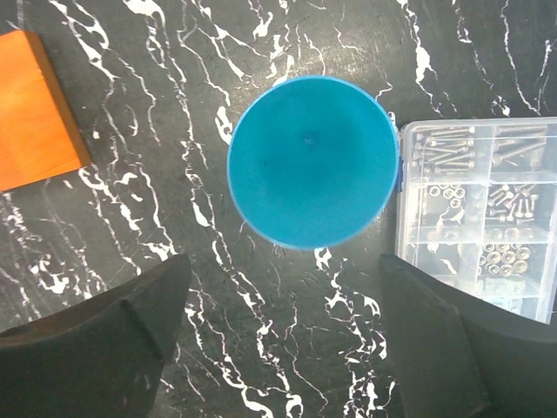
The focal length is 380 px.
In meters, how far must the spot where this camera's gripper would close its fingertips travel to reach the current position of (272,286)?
0.245

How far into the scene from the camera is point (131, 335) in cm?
9.4

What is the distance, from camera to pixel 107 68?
33.8 centimetres

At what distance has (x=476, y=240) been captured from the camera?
0.315m

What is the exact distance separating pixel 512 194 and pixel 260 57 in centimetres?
23.9

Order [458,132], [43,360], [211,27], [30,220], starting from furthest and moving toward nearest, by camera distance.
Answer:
[30,220] > [211,27] > [458,132] > [43,360]

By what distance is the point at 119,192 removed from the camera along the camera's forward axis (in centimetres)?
37.1

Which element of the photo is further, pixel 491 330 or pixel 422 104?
pixel 422 104

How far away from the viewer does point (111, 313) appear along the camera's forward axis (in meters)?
0.087

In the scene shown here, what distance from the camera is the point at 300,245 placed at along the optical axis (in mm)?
193

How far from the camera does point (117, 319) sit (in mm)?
87

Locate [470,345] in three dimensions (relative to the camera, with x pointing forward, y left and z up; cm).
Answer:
(7.3, -3.8, -2.7)

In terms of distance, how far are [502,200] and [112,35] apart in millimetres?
360

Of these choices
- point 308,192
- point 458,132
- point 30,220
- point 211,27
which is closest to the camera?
point 308,192

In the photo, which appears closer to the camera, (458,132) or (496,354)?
(496,354)

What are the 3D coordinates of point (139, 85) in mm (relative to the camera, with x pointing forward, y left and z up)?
(340, 124, 110)

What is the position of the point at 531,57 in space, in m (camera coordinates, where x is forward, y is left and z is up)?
(0.306, -0.210, 0.125)

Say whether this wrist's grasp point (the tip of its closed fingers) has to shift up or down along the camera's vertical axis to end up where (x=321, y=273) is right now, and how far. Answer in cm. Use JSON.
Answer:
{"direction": "down", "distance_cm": 4.6}

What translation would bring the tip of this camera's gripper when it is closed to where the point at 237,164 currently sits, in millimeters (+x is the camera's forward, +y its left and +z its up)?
(45, 17, 42)

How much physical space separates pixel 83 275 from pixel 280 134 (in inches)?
10.94

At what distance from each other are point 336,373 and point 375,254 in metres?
0.146

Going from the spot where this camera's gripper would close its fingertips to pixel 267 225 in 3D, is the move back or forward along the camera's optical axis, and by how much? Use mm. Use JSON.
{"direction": "forward", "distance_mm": 50}

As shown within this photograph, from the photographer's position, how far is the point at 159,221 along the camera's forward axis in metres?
0.376

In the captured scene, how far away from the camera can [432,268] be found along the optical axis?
1.067 feet

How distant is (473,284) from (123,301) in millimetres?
317

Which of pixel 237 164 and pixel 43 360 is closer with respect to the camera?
pixel 43 360

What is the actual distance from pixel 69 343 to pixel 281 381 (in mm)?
394
